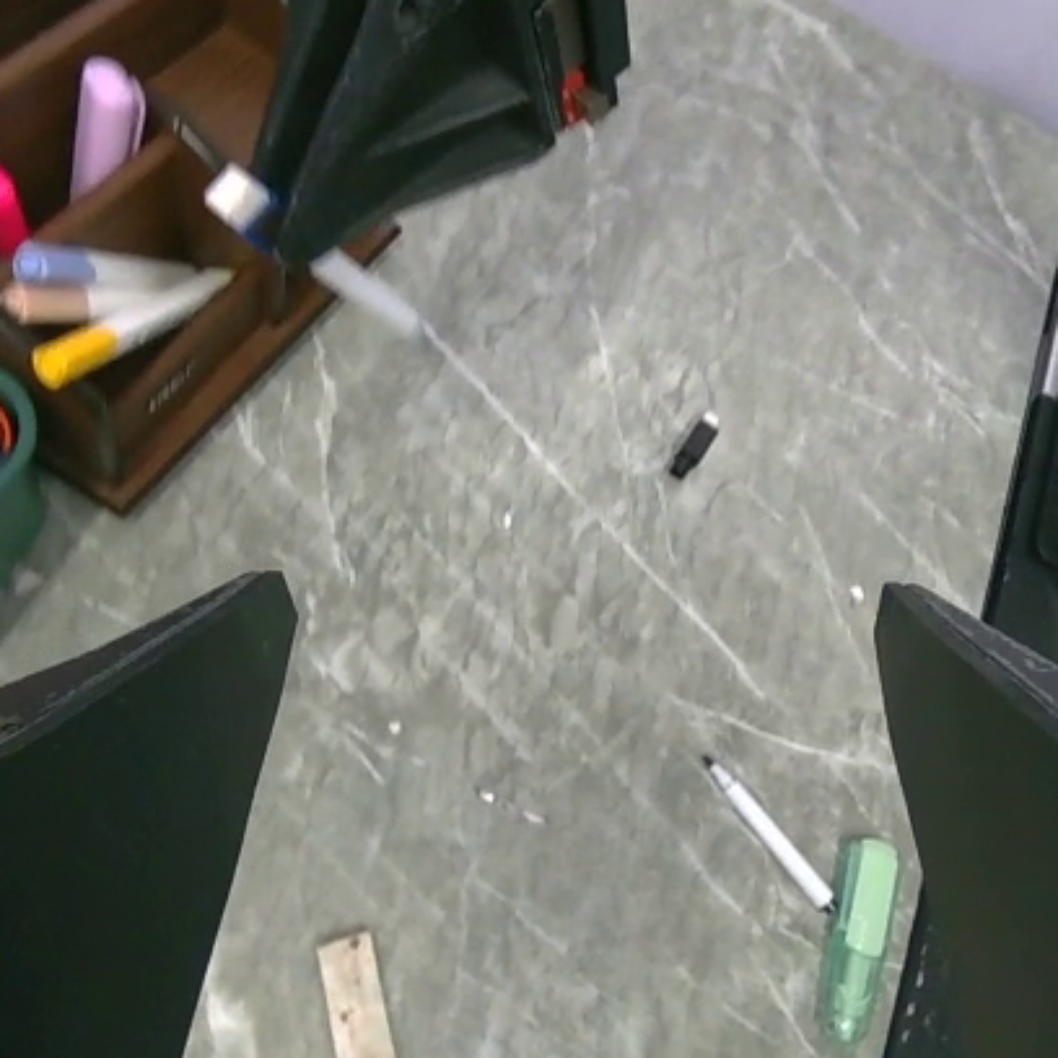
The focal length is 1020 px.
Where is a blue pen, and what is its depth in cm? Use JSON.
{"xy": [37, 265], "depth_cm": 34.3}
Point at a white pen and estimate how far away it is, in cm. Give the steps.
Pixel: (745, 805)
Edge pixels: (706, 759), (830, 906)
Span in pixels = √((830 − 706)² + (906 − 759)²) = 192 px
Actual span ≈ 8.4 cm
Distance = focal length × actual span ÷ span in pixels = 1020 × 8.4 ÷ 192 = 44.6 cm
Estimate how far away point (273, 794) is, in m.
0.406
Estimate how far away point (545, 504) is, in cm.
49.6
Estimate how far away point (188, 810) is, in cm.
11.5
